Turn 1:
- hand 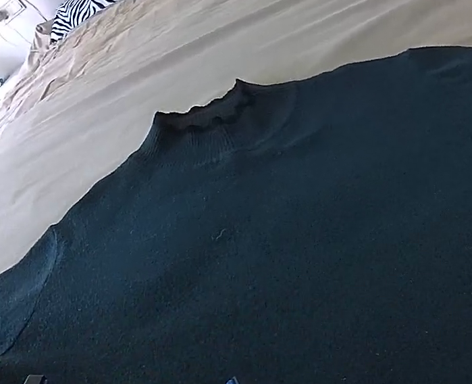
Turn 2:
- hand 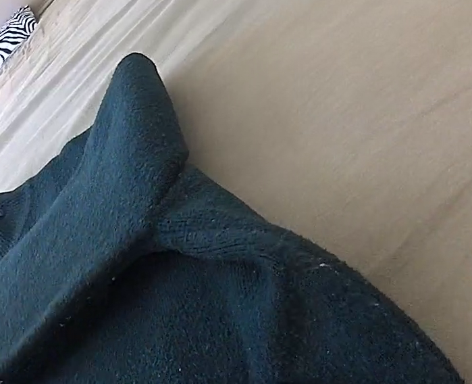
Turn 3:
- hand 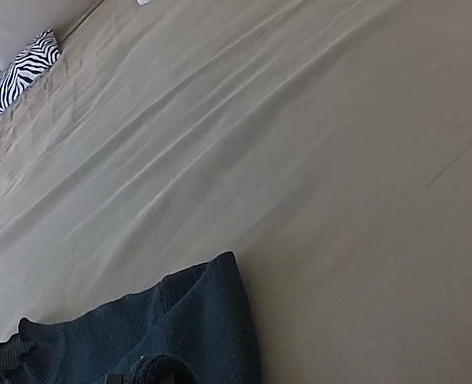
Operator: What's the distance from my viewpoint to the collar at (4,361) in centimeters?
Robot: 33.6
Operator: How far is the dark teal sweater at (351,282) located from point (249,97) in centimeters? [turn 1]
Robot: 22.5
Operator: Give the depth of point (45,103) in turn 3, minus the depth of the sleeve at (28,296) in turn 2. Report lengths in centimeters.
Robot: 75.4
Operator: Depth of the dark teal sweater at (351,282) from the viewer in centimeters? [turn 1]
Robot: 22.8
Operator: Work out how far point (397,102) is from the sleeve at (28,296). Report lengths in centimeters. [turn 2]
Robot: 21.0
